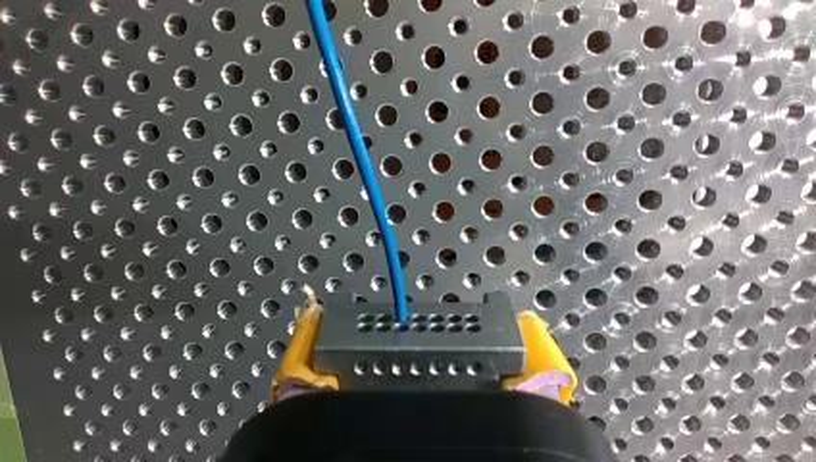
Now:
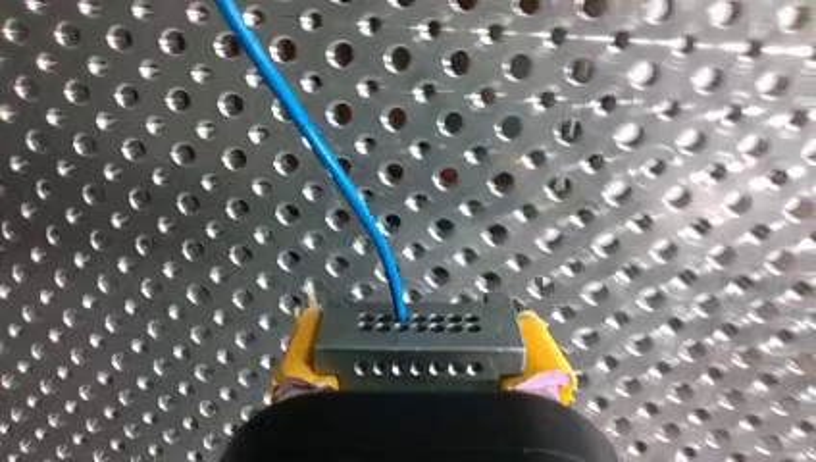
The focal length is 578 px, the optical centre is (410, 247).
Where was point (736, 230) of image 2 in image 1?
out of view
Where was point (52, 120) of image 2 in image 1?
[272, 200]
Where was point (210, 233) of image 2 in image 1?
[419, 285]
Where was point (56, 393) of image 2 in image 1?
out of view
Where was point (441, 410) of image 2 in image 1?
on the gripper
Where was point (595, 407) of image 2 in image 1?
[809, 406]
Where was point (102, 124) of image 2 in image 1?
[319, 197]
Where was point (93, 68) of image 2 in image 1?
[312, 148]
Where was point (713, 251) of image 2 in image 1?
out of view
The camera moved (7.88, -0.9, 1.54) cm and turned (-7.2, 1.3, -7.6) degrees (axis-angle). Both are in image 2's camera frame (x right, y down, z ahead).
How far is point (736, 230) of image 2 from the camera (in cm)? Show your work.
In image 1: out of view, so can't triangulate
Depth by eye ≈ 20.5 cm
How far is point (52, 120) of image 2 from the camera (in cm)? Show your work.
In image 1: (272, 200)
Lens distortion: small
With the camera's turn undone = (272, 200) rotated by (7.2, -1.3, 7.6) degrees = (268, 106)
Disparity in x = 268 − 52 = 216 px
Pixels from centre = 268 − 410 = -142 px
Depth = (focal length × move right − pixels from centre × move ahead) / disparity = (578 × 7.88 − (-142) × 1.54) / 216 = (4554.64 − (-218.68)) / 216 = 4773.32 / 216 = 22.1 cm
